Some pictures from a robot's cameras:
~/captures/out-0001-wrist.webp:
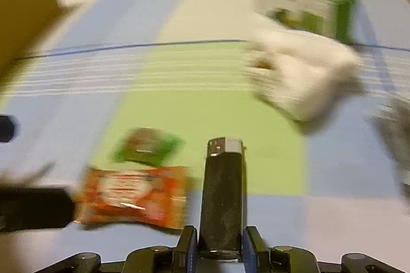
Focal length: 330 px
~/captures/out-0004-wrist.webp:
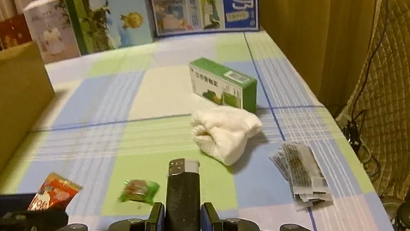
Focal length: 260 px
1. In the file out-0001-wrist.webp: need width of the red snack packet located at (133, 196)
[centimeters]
3.4 centimetres
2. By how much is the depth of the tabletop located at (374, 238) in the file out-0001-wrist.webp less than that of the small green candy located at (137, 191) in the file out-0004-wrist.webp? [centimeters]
13.1 centimetres
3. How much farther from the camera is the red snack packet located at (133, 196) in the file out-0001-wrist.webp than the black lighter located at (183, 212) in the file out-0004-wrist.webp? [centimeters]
4.3 centimetres
